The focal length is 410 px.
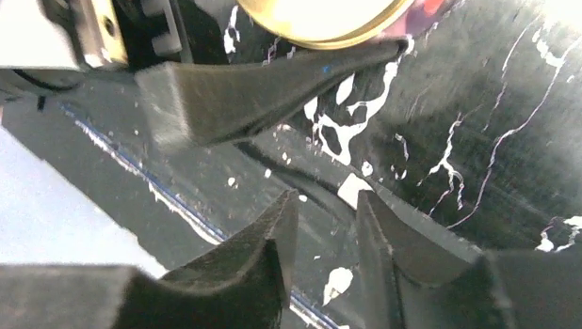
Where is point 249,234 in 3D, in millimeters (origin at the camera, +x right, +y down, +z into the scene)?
(-10, 17, 103)

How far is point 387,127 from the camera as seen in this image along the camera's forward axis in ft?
0.655

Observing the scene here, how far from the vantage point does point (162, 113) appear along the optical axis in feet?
0.351

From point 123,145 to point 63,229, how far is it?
12.1 centimetres

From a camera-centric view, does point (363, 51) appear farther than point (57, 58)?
Yes

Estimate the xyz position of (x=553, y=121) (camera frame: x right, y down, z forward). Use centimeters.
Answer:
(11.0, -1.8, 16.0)

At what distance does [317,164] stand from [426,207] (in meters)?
0.065

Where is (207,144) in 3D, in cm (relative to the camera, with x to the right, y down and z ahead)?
(-2.2, -0.6, 11.4)

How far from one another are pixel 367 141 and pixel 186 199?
0.142 meters

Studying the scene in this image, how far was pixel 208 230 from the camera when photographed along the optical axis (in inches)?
11.12

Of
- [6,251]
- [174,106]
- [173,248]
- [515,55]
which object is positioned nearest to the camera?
[174,106]

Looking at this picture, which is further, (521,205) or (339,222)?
(339,222)

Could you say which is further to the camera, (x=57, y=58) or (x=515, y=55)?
(x=515, y=55)

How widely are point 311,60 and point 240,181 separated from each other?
129 millimetres

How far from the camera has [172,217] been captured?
29.7cm

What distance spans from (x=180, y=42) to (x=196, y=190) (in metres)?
0.148

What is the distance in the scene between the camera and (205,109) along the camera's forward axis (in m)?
0.112

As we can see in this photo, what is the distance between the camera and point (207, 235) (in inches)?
11.15

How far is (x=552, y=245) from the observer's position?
171 mm

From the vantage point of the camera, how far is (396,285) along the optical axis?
0.210ft

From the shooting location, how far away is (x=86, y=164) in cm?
33.8

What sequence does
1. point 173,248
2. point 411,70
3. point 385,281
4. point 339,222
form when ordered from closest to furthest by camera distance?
1. point 385,281
2. point 411,70
3. point 339,222
4. point 173,248

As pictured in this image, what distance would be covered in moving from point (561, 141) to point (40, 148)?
0.387 metres
